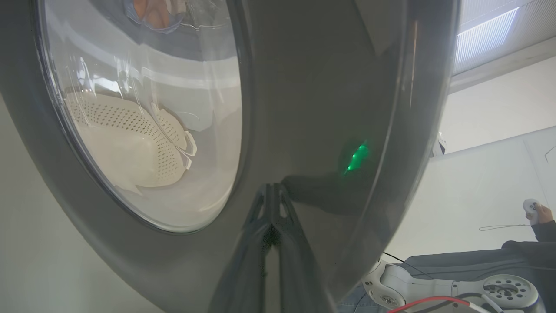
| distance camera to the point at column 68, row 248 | 40 cm. |
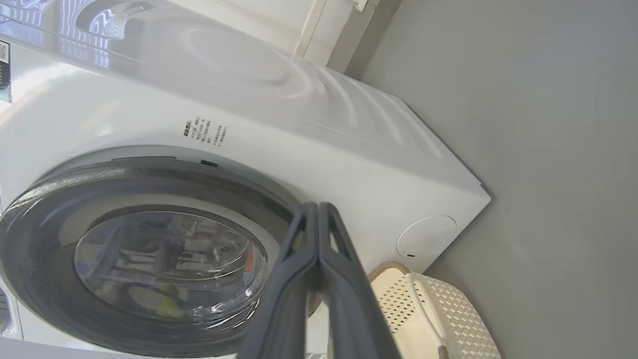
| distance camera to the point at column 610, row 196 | 35 cm. |
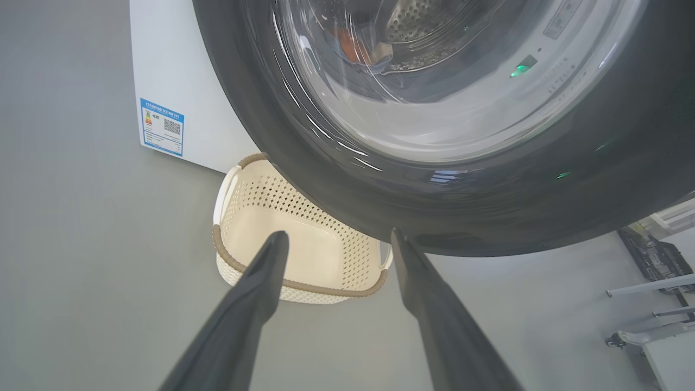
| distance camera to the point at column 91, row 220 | 36 cm. |
